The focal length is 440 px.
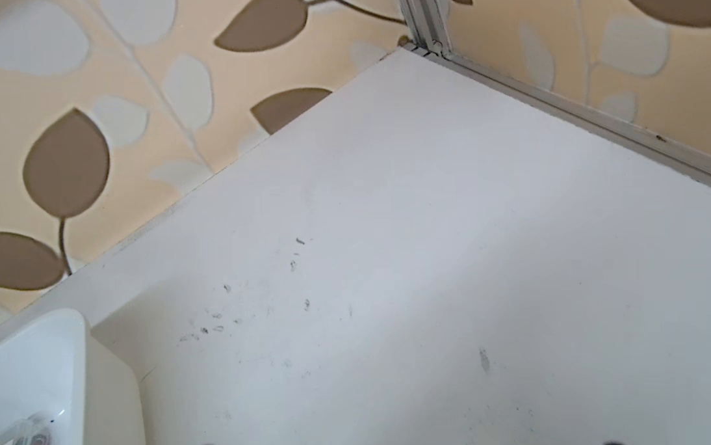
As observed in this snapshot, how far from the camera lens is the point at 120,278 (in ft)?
1.626

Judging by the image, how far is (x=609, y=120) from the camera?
1.258 ft

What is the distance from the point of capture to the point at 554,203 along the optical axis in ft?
0.957

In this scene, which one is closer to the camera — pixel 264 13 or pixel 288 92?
pixel 264 13

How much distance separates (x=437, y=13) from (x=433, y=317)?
1.369 feet

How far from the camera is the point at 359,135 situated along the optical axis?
1.543 ft

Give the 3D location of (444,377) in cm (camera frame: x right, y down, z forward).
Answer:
(5.3, 8.3, 24.7)

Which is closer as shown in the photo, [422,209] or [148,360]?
[422,209]

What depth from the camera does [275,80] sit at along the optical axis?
1.785 feet

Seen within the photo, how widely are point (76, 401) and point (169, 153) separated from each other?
323 mm

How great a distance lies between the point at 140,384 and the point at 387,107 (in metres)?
0.338

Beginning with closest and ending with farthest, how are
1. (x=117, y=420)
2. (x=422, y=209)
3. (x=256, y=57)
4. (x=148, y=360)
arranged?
(x=117, y=420) → (x=422, y=209) → (x=148, y=360) → (x=256, y=57)

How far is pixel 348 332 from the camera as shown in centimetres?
30.1

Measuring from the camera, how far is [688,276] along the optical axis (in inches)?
8.58

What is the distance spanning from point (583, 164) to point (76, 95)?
48.8 centimetres

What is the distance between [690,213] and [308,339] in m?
0.257

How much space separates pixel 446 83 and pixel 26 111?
1.384ft

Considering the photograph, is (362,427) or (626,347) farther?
(362,427)

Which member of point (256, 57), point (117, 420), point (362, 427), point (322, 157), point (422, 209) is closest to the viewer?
point (362, 427)

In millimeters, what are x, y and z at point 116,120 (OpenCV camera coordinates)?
(-252, -102, 502)

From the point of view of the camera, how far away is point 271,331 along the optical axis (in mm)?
335

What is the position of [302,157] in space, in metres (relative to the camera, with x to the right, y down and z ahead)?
(-0.055, -0.068, 0.495)

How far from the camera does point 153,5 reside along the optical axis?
46.9 centimetres
